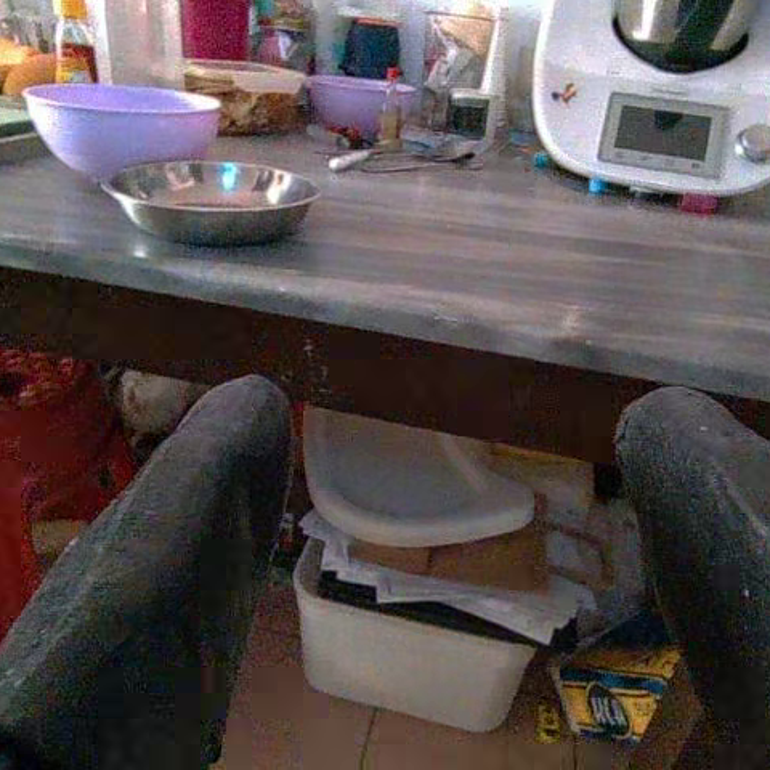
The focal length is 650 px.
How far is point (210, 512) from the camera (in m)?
0.067
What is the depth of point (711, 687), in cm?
7.3
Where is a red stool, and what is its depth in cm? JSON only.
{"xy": [8, 440], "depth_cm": 64.4}
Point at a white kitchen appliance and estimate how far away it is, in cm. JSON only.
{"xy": [632, 116], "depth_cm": 69.1}
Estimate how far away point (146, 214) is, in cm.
40.6
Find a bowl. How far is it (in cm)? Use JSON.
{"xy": [105, 129], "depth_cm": 46.1}
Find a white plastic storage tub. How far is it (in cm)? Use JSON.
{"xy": [417, 669], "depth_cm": 83.9}
